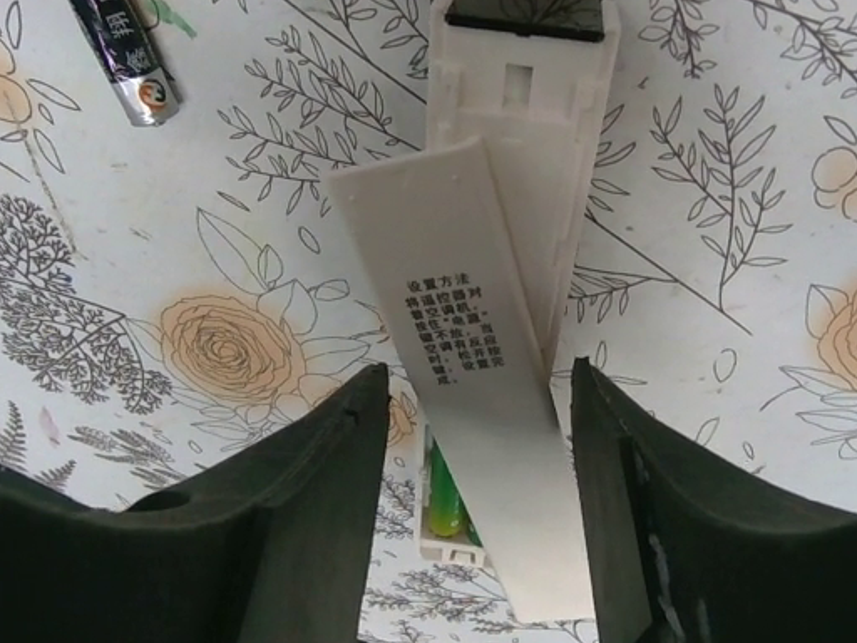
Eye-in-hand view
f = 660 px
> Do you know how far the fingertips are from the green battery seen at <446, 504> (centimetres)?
It's 4.3 cm.
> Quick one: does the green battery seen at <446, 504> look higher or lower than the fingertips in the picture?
In the picture, the green battery seen at <446, 504> appears lower than the fingertips.
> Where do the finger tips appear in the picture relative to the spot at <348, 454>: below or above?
The finger tips appear above the spot at <348, 454> in the picture.
